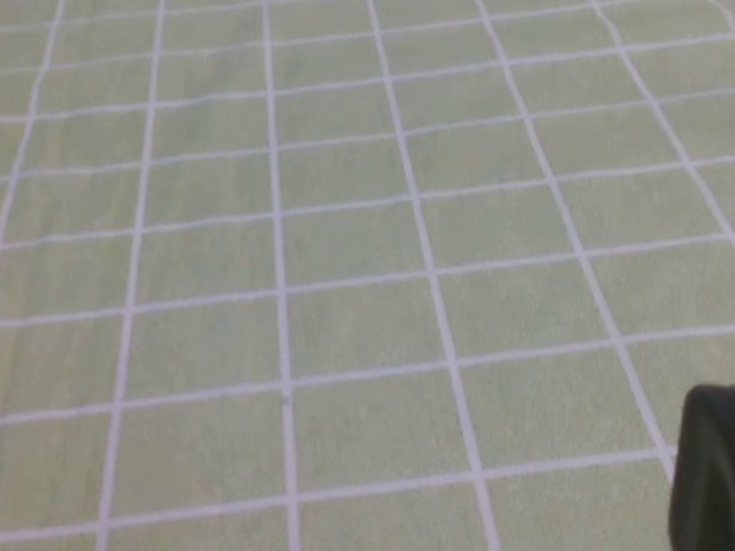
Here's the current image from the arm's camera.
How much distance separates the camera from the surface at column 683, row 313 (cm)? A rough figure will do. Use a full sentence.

The camera sees the surface at column 683, row 313 at a depth of 33 cm.

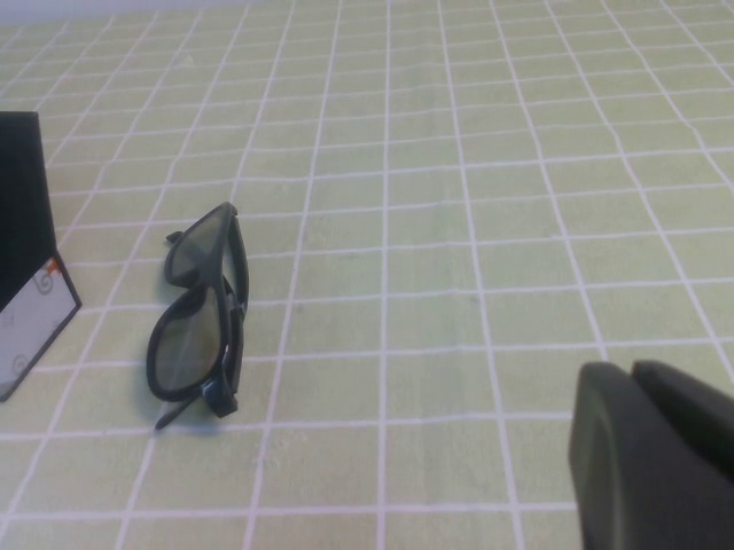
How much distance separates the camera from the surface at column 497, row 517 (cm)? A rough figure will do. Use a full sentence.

The camera sees the surface at column 497, row 517 at a depth of 26 cm.

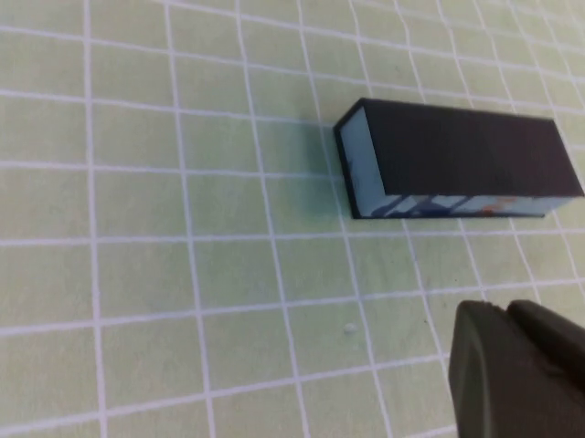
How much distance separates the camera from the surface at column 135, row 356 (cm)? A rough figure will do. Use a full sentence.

The camera sees the surface at column 135, row 356 at a depth of 27 cm.

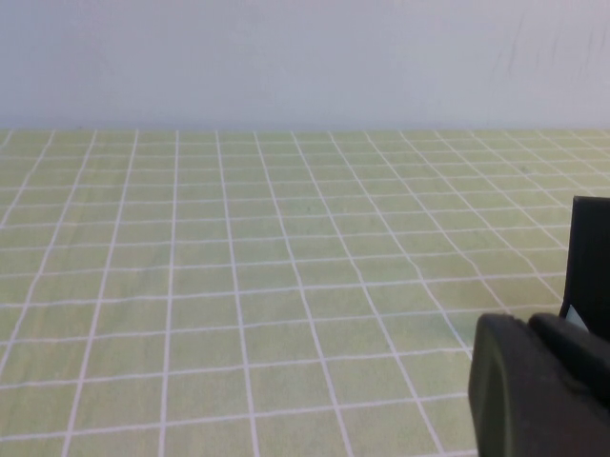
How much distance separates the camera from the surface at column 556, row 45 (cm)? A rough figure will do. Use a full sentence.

The camera sees the surface at column 556, row 45 at a depth of 77 cm.

